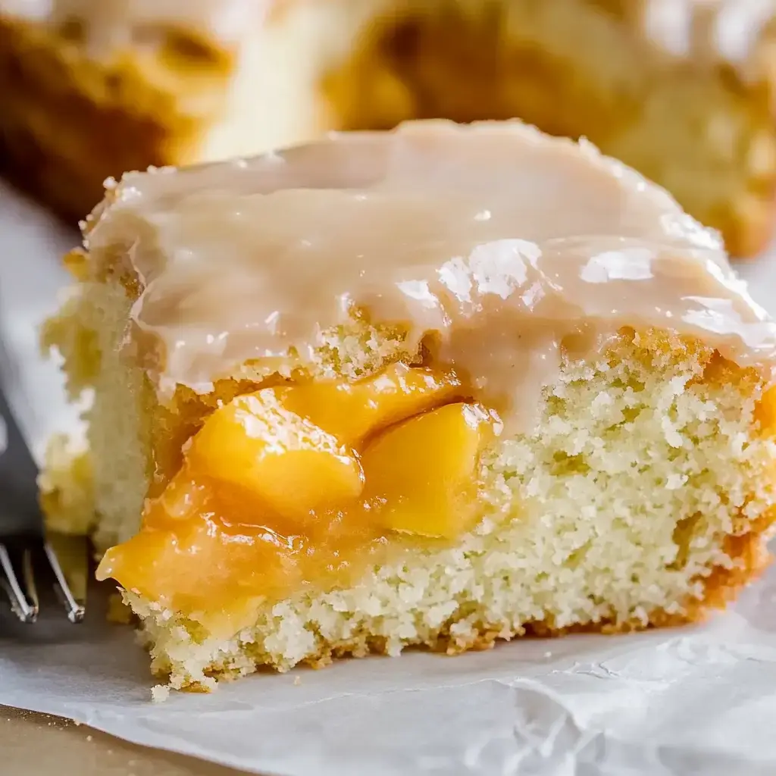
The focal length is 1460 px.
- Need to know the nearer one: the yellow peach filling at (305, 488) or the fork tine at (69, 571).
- the yellow peach filling
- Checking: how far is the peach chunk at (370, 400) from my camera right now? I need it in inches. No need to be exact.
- approximately 6 inches
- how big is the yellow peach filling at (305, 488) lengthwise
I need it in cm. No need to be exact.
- approximately 5 centimeters
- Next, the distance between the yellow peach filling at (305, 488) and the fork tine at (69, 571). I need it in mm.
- approximately 42 millimeters
